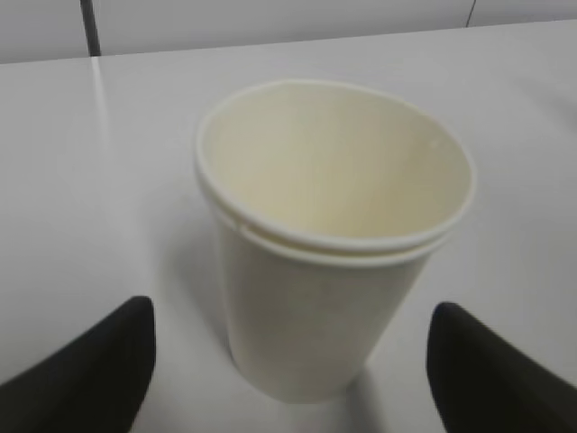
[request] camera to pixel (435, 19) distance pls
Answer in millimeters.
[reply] 470
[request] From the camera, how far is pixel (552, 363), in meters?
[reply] 0.168
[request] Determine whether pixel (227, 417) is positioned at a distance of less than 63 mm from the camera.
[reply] no
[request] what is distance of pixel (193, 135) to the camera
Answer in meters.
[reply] 0.261
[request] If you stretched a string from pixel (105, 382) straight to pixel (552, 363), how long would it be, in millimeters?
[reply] 158
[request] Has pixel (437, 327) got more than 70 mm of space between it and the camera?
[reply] yes
